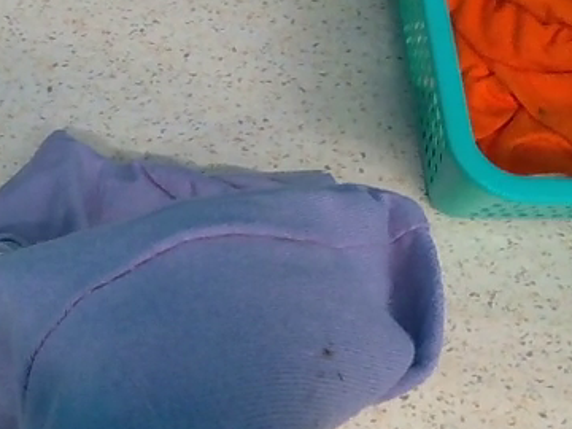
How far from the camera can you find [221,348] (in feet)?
0.276

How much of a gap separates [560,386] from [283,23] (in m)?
0.297

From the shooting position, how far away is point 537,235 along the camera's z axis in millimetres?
416

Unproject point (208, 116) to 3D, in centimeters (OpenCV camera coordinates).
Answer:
(-5.1, -6.4, 40.9)

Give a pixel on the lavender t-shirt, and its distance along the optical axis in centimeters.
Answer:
[178, 343], 8.4 centimeters

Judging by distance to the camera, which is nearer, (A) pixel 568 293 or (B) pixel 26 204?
(B) pixel 26 204

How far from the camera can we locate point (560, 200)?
0.303 m

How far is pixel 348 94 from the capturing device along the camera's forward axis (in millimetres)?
436

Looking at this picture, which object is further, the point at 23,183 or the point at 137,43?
the point at 137,43

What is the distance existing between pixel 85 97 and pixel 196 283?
1.117ft

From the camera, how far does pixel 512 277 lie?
1.312ft

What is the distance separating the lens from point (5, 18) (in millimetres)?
413

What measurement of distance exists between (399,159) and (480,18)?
10.4 cm

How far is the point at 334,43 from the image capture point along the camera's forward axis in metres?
0.452

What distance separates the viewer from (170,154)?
0.392 meters

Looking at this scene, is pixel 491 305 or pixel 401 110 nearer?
pixel 491 305

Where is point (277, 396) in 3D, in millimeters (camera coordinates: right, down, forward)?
(-1, 24, 82)

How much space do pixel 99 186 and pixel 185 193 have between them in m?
0.050
